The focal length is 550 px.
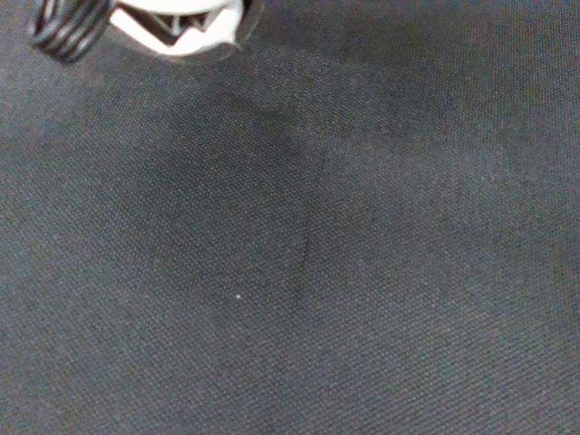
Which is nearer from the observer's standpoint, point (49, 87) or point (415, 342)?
point (415, 342)

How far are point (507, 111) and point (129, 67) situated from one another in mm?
93

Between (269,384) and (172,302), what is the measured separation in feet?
0.082

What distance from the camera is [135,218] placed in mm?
118

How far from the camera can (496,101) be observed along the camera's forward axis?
0.447ft

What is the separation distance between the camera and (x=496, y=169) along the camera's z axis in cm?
12.6

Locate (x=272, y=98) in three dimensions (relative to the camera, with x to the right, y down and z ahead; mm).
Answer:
(-5, -29, 135)

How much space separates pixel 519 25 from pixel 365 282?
87mm

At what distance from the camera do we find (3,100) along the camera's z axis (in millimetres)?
132

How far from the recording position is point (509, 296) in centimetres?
11.2

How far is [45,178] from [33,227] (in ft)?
0.039

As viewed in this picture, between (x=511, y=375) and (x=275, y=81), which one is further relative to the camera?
(x=275, y=81)

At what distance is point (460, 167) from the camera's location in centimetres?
12.6

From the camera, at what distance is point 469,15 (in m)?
0.150

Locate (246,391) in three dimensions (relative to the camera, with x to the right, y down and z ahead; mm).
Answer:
(-8, 31, 101)

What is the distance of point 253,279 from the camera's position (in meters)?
0.112

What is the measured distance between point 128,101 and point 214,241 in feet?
0.143

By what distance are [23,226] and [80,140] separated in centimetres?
2.3

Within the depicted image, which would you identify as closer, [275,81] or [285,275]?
[285,275]

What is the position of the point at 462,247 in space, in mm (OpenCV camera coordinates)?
(36, 6, 117)

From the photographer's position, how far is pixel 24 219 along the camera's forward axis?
0.383 feet
